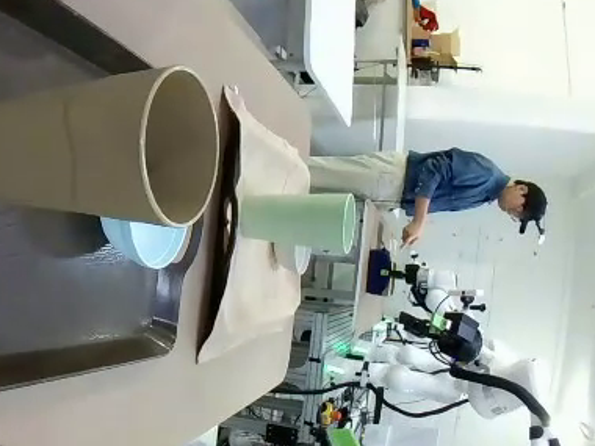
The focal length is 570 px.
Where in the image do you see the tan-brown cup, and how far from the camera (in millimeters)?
(72, 151), 267 millimeters

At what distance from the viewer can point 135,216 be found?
28.4 centimetres

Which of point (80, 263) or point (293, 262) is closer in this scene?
point (80, 263)

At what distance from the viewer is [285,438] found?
244.9 centimetres

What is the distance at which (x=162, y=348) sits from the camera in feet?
1.92

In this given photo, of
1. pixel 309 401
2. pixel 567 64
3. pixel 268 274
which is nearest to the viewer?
pixel 268 274

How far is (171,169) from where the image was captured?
34.0cm

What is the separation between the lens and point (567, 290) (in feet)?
15.14

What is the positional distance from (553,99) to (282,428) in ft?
10.46

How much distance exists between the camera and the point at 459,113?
415.0 centimetres

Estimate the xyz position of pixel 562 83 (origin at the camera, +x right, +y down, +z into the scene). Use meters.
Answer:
(2.072, -1.086, 4.014)

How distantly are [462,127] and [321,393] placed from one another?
8.780ft

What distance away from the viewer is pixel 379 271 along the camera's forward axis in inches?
99.89

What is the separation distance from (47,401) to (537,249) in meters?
4.94

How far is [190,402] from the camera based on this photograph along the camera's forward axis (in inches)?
28.47

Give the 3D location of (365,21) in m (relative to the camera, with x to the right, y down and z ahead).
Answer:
(0.572, -1.602, 4.336)

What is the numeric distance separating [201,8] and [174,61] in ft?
0.34

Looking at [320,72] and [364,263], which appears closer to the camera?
[320,72]
